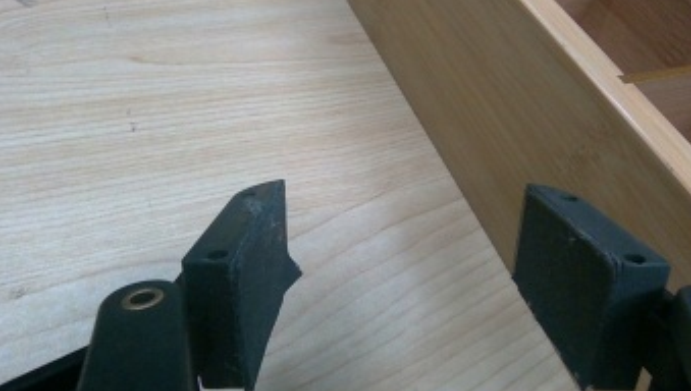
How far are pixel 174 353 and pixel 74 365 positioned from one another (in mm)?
19

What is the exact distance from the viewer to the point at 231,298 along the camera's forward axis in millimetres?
72

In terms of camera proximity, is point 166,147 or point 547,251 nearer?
point 547,251

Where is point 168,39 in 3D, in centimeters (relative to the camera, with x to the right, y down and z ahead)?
(-8.0, -7.0, 20.2)

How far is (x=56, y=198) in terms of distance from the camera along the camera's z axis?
0.151m

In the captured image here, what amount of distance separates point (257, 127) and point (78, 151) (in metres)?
0.065

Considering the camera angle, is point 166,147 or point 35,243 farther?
point 166,147

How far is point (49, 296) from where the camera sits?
134 millimetres

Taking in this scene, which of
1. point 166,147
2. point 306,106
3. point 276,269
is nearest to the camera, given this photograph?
point 276,269

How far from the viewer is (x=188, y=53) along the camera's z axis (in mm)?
199

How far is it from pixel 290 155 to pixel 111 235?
6.9 centimetres

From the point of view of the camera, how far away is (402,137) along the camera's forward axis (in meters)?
0.191

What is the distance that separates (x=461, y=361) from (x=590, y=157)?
0.074m

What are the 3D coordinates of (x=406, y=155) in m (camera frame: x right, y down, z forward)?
(0.026, -0.017, 0.185)

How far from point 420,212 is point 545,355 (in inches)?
2.59

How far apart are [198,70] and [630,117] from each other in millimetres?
164

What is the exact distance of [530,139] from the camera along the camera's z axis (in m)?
0.139

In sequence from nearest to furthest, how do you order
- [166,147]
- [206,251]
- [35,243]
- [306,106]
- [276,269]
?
[206,251], [276,269], [35,243], [166,147], [306,106]

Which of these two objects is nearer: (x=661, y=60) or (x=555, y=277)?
(x=555, y=277)

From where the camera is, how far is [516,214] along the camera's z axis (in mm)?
152

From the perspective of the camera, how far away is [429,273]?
0.156 m

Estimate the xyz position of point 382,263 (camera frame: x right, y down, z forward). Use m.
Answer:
(0.013, 0.024, 0.156)

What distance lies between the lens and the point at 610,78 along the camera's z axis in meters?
0.115
